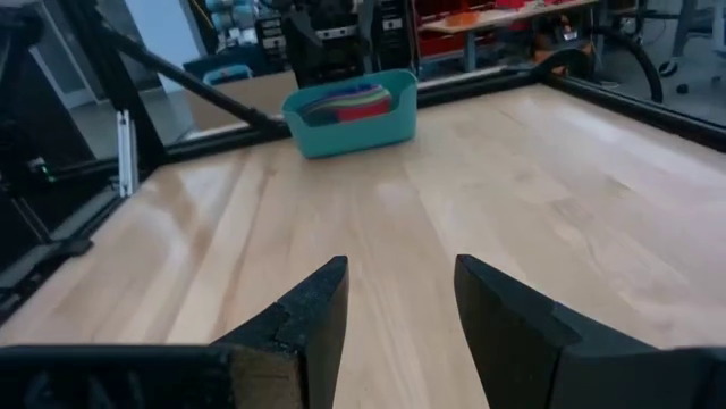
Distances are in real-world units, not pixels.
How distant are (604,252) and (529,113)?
0.320 meters

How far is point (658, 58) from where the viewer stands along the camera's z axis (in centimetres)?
281.4

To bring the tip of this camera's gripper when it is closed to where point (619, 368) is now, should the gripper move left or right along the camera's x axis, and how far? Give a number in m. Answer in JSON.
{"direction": "right", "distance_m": 0.022}

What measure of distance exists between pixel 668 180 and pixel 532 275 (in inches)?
7.30

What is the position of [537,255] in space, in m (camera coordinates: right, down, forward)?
(0.135, 0.038, 0.285)

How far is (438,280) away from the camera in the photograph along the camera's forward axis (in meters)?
0.284

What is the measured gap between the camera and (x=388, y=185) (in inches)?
16.83

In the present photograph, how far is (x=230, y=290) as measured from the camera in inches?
12.62

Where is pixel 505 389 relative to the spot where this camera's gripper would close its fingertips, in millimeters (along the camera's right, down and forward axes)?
(19, 19, -33)

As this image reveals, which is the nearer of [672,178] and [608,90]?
[672,178]

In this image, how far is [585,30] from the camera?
2.636 metres

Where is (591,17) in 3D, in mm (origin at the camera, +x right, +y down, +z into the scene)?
(1672, -1387, 2675)

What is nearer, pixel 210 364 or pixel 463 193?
pixel 210 364

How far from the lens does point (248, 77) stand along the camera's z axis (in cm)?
228.1

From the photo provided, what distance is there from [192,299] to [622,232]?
14.18 inches

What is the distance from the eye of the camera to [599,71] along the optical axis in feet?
9.475

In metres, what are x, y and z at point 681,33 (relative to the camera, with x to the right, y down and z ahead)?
(2.266, -1.235, 2.607)

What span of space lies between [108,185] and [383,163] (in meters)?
0.514

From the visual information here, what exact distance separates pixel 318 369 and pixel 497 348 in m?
0.039

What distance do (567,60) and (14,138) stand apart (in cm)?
93.1

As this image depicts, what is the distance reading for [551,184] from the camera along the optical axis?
0.365m

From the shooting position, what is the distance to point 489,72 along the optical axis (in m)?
0.739

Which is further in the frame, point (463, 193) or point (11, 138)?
point (11, 138)

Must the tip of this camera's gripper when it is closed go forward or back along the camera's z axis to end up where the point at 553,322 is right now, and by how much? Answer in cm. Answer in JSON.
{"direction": "back", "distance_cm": 4.4}

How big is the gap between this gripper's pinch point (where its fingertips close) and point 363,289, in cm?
18.8

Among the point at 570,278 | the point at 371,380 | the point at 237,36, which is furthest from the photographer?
the point at 237,36

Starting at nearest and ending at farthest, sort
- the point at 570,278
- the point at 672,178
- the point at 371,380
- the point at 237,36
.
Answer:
the point at 371,380, the point at 570,278, the point at 672,178, the point at 237,36
